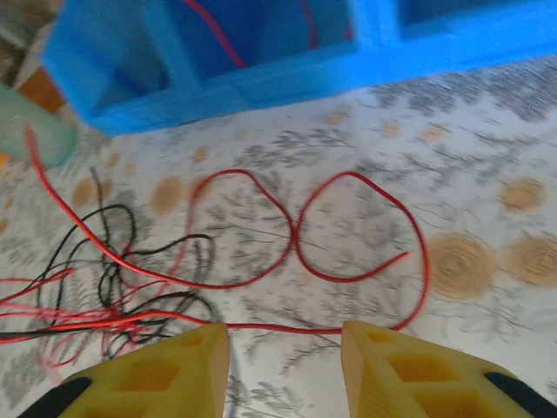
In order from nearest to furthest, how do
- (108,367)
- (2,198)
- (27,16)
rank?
(108,367)
(2,198)
(27,16)

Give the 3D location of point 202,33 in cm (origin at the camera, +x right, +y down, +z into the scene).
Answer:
(-6.4, -14.1, 27.3)

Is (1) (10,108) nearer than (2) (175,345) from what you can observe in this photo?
No

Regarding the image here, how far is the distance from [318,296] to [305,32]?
0.240 metres

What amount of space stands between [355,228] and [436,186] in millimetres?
58

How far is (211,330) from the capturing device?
0.083 m

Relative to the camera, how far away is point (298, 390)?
215 mm

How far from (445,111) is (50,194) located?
47.1 cm

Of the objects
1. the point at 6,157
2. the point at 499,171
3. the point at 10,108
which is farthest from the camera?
the point at 6,157

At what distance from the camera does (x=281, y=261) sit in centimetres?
25.2

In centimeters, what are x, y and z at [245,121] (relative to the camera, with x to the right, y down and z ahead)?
(-3.3, -8.2, 31.9)

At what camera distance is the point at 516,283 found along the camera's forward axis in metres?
0.181

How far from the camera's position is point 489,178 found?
8.06 inches

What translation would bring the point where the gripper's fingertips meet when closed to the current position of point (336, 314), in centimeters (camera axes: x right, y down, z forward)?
(3.5, 3.3, 12.7)

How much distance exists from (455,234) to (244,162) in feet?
0.588

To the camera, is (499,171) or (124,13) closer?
(499,171)

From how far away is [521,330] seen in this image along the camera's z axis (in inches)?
6.82

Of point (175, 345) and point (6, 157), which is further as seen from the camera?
point (6, 157)

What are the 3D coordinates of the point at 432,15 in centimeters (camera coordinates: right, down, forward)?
(11.6, -14.8, 25.8)

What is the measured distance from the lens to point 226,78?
0.263 m

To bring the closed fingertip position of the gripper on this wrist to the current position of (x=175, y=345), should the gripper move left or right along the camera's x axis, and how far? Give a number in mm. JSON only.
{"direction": "left", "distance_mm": 25}

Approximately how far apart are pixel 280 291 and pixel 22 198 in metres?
0.444

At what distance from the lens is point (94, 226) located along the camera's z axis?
0.376 m

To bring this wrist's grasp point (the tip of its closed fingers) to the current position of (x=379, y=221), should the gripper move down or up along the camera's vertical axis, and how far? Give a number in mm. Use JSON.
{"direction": "up", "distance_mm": 27}

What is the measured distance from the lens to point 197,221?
30.5 cm

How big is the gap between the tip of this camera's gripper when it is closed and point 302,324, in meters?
0.142

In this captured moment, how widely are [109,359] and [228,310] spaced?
0.436ft
